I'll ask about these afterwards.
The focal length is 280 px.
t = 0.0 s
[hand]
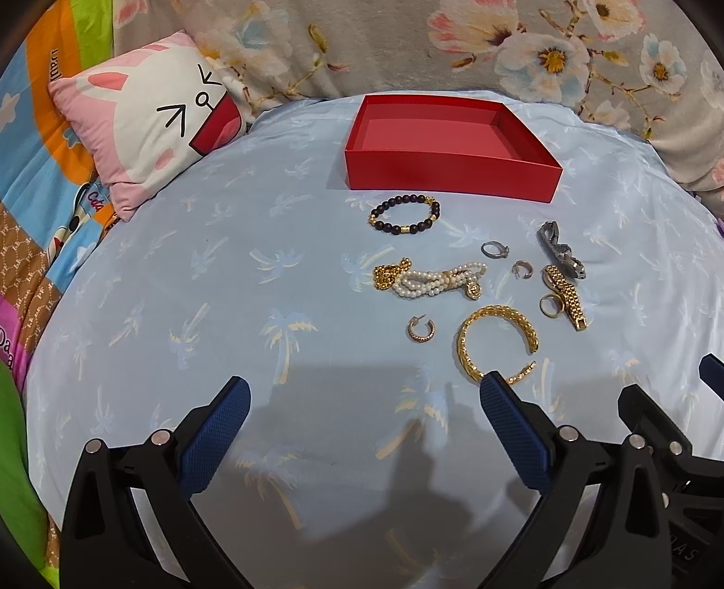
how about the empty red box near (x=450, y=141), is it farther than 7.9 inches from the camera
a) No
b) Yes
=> b
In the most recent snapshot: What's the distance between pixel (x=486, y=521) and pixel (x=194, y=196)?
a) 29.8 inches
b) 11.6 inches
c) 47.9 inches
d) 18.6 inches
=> d
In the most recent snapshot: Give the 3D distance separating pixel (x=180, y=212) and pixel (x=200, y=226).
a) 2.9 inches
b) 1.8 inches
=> a
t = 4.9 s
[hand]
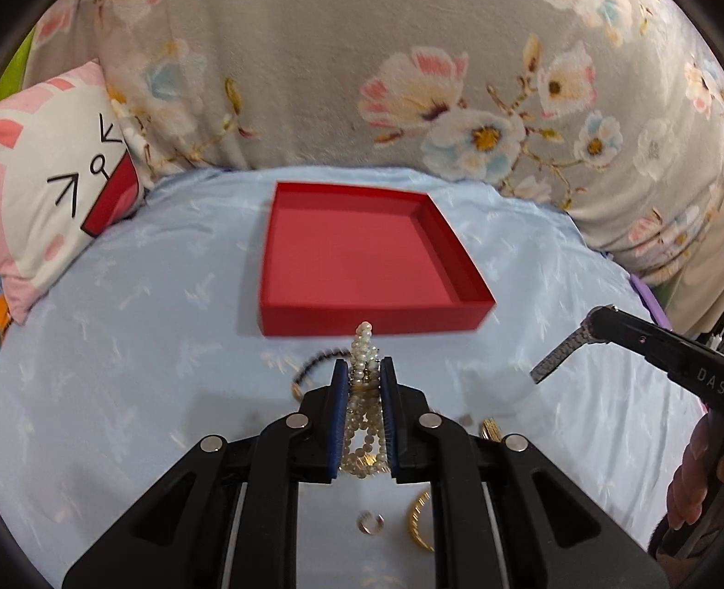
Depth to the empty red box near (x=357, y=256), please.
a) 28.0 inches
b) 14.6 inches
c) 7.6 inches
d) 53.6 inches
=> b
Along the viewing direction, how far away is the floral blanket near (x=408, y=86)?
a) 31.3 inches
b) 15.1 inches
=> b
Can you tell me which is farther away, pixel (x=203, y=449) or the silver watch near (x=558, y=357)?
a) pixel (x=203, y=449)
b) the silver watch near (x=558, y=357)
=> b
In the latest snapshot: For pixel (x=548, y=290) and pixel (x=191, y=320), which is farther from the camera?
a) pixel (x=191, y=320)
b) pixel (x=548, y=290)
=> b
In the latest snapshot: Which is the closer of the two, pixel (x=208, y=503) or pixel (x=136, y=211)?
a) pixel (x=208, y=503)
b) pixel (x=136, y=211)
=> a
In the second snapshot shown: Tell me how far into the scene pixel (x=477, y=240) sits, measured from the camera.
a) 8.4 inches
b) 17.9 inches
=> b
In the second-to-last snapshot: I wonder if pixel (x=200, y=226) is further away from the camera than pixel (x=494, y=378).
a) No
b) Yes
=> b
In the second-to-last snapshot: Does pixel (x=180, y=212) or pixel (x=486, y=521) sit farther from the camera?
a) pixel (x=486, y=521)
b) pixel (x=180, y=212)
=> b
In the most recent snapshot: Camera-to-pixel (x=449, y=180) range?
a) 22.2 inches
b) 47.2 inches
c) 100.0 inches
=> a
